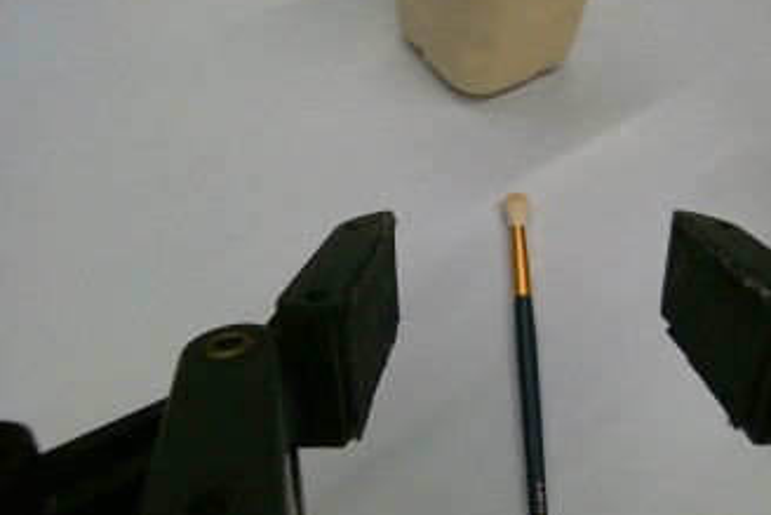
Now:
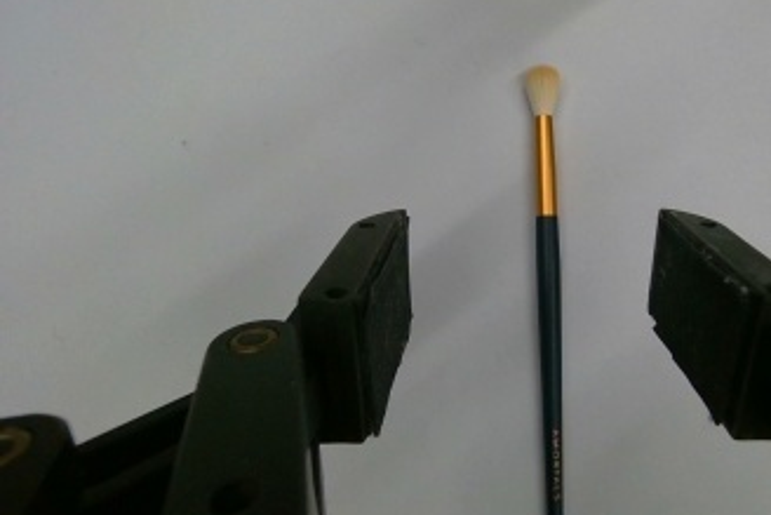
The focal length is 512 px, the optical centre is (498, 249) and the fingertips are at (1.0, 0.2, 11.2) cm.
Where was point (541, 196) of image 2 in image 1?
[518, 281]
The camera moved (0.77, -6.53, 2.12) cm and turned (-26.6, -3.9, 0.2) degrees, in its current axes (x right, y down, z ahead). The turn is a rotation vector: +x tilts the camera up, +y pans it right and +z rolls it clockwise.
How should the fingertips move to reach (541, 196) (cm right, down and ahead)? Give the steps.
Match in image 1: (518, 281)
Lens distortion: small
With the camera's turn undone = (518, 281) rotated by (26.6, 3.9, -0.2) degrees = (557, 31)
Shift in y = 31 − 196 = -165 px
Pixels from centre = 31 − 249 = -218 px
Depth = (focal length × move down − pixels from centre × move ahead) ÷ shift = (512 × (-6.53) − (-218) × 2.12) ÷ (-165) = (-3343.36 − (-462.16)) ÷ (-165) = -2881.2 ÷ (-165) = 17.5 cm
Right of the camera = (x − centre x) × depth ÷ focal length = (541 − 498) × 17.5 ÷ 512 = 1.5 cm
Down from the camera = (y − centre y) × depth ÷ focal length = (196 − 249) × 17.5 ÷ 512 = -1.8 cm
From the fingertips = (right, down, depth) − fingertips = (1.5, -1.8, 17.5) − (1.0, 0.2, 11.2) = (0.5, -2.0, 6.3) cm
Is that point where the fingertips would close? no
